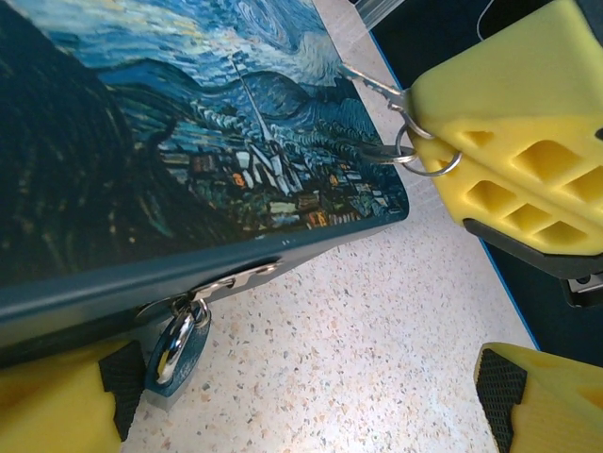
[INFO] the desk at (358, 330) range from camera (m): 0.208
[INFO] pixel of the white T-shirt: Not in view.
